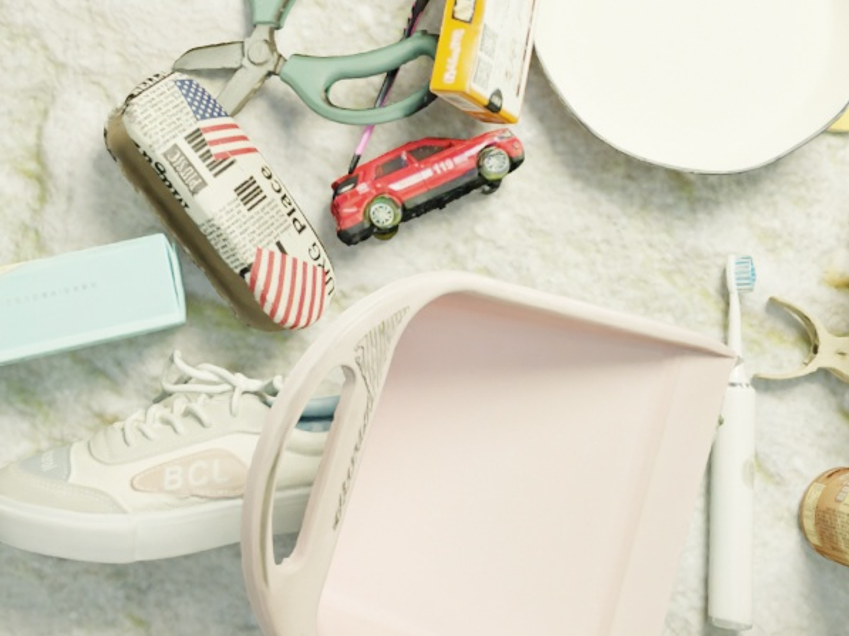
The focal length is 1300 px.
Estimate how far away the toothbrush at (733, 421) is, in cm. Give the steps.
Opposite edges: (735, 255), (728, 629)
Real span across the line of sight: about 22.5 cm
Span in the image = sqrt((735 - 728)^2 + (629 - 255)^2) = 374 px
Distance from the camera = focal length * real span / span in the image = 1300 * 22.5 / 374 = 78.2 cm
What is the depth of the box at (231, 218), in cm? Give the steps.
Opposite edges: (133, 90), (318, 319)
Real span across the line of sight: about 16.2 cm
Span in the image = sqrt((318 - 133)^2 + (319 - 90)^2) = 294 px
Distance from the camera = focal length * real span / span in the image = 1300 * 16.2 / 294 = 71.6 cm
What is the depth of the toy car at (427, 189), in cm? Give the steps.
Opposite edges: (333, 218), (518, 138)
Real span across the line of sight: about 11.8 cm
Span in the image = sqrt((518 - 333)^2 + (218 - 138)^2) = 202 px
Distance from the camera = focal length * real span / span in the image = 1300 * 11.8 / 202 = 75.9 cm
